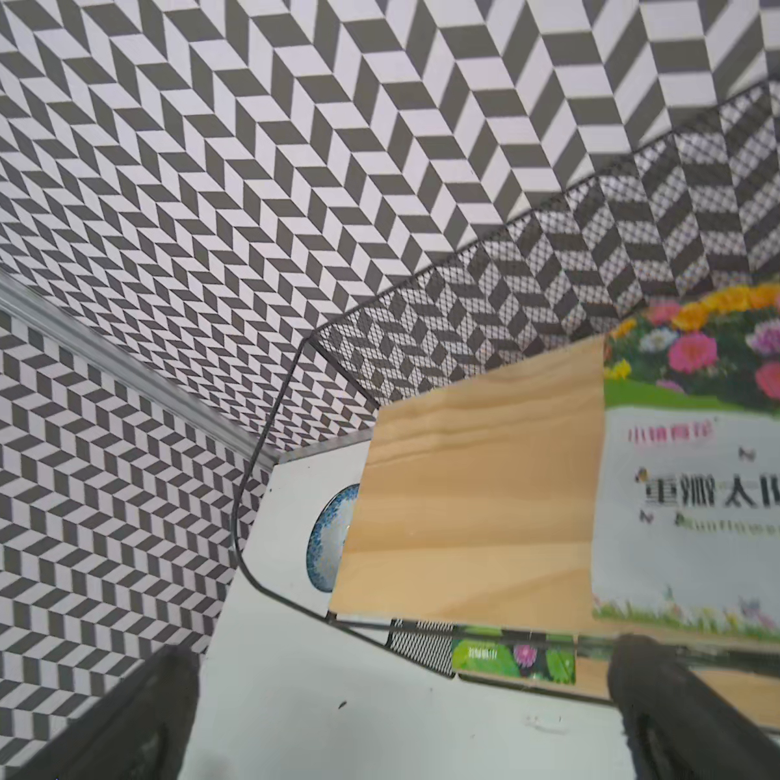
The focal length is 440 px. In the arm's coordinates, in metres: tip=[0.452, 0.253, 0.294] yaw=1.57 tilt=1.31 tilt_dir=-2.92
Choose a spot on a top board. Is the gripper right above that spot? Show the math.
Top board: pixel (475, 487)
Where the gripper would land: (563, 735)
Offset right in the image ≈ -0.016 m
Offset up in the image ≈ 0.105 m
Image right, in the arm's axes = (cos(yaw), sin(yaw)) = (cos(1.57), sin(1.57)) = (0.001, 1.000)
Image up, in the arm's axes = (-sin(yaw), cos(yaw)) = (-1.000, 0.001)
Move = offset right · image right + offset up · image up = -0.016 · (0.001, 1.000) + 0.105 · (-1.000, 0.001) = (-0.105, -0.016) m
New position = tip + move = (0.452, 0.253) + (-0.105, -0.016) = (0.347, 0.237) m
Length of the move = √((-0.105)² + (-0.016)²) = 0.106 m
Lined up (within 0.02 m)? 0.106 ≥ 0.02, so no
